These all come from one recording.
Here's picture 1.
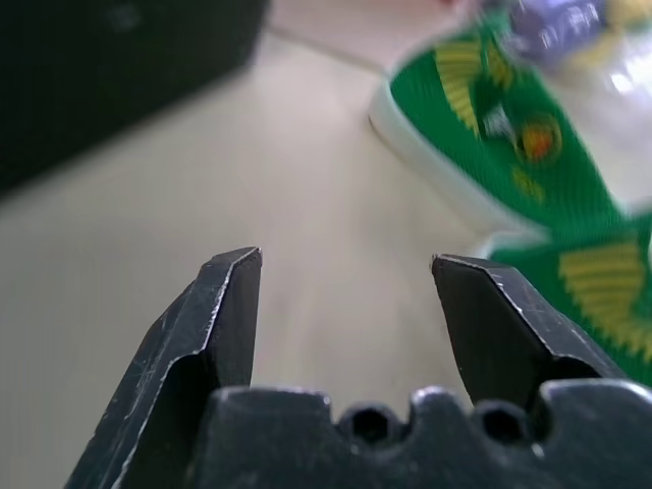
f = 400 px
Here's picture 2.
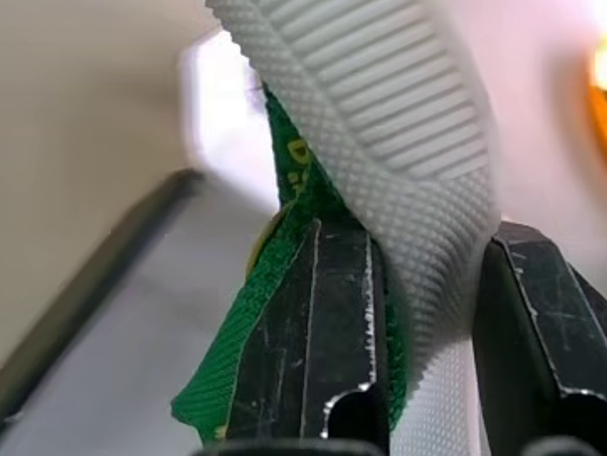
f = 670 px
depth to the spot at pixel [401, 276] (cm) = 8
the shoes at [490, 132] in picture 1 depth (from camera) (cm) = 22
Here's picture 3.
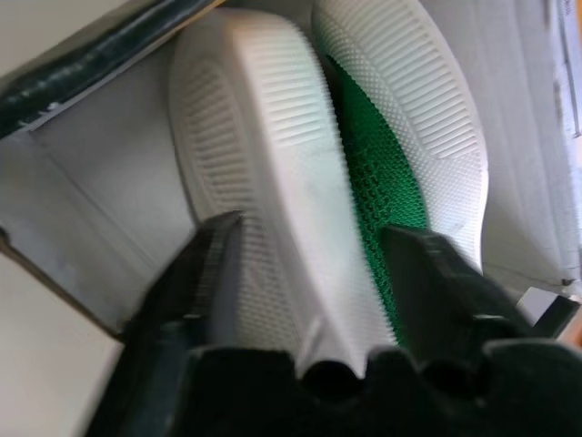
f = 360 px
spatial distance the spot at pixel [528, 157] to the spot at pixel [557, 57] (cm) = 3
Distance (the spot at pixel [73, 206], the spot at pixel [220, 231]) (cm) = 5
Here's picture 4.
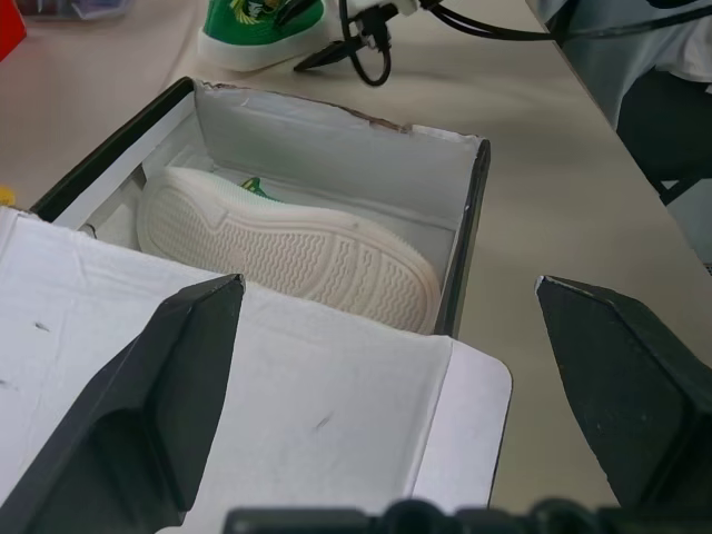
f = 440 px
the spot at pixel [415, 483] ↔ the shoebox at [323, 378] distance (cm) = 4
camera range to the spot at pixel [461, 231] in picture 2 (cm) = 8
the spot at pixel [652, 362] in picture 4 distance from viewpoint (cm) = 7
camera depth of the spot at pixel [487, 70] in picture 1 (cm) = 21
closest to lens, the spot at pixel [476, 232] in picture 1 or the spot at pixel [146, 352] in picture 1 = spot at pixel [146, 352] in picture 1
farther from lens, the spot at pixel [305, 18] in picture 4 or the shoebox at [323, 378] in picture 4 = spot at pixel [305, 18] in picture 4
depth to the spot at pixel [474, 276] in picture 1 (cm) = 8
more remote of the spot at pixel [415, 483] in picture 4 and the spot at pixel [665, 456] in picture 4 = spot at pixel [415, 483] in picture 4
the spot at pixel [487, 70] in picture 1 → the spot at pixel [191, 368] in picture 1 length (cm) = 21
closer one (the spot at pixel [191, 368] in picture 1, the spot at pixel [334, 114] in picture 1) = spot at pixel [191, 368] in picture 1
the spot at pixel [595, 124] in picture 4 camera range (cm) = 35
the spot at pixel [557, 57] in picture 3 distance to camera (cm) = 10
